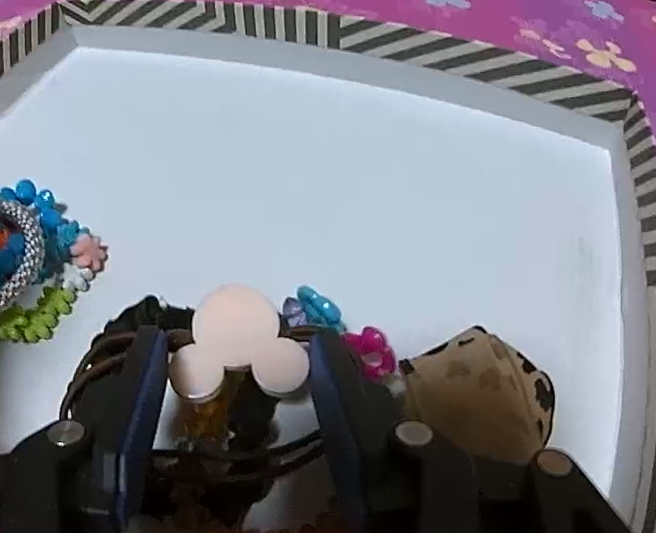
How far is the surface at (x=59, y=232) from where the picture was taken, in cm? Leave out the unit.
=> 15.7
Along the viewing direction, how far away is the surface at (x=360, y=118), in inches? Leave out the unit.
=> 8.2
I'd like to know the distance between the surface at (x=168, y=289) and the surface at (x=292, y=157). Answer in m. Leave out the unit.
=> 0.076
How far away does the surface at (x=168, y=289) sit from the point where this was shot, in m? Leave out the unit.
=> 0.157
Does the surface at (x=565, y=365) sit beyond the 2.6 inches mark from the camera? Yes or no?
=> yes
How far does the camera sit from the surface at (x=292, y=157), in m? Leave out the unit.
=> 0.194
